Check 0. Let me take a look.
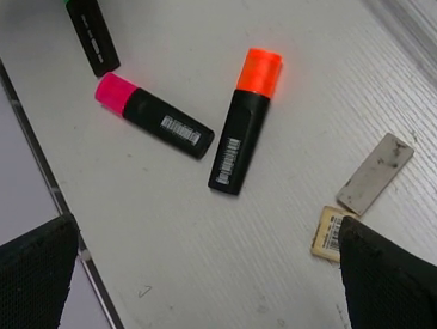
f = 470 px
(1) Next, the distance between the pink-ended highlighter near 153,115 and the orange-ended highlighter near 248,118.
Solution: roughly 7.5 cm
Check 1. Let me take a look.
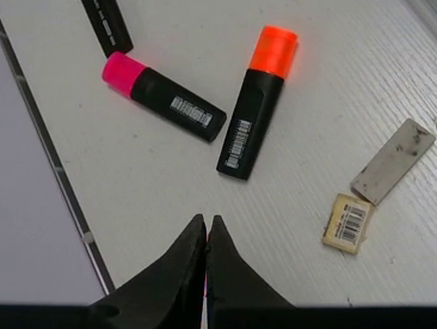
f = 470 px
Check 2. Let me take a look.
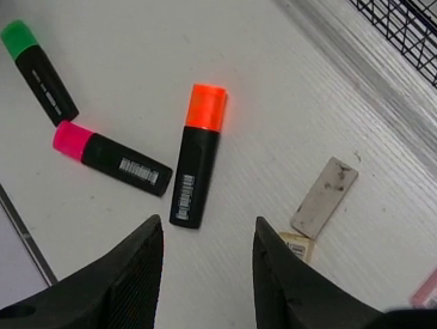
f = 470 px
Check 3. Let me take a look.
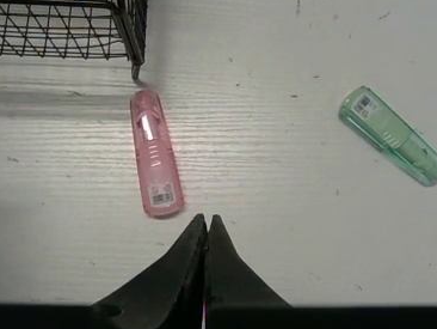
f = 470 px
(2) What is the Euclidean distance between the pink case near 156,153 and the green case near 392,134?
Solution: roughly 16.0 cm
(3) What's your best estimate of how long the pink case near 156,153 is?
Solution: roughly 8.7 cm
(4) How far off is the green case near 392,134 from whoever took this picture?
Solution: roughly 31.9 cm
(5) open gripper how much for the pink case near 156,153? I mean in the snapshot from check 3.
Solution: roughly 2.4 cm
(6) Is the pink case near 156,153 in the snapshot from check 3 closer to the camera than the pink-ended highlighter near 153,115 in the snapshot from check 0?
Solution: yes
